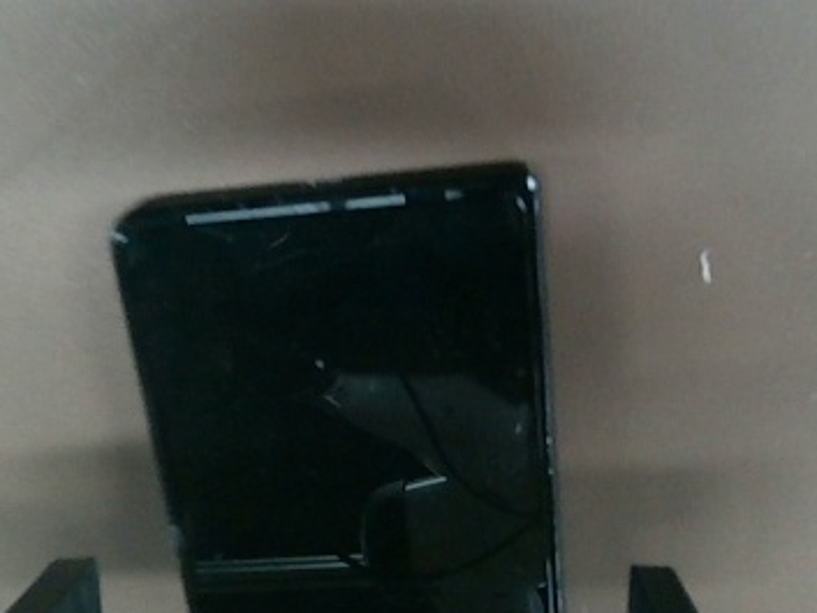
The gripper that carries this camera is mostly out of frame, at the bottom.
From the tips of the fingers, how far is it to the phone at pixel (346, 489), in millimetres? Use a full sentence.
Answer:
The distance separating the phone at pixel (346, 489) from the fingertips is 19 millimetres.
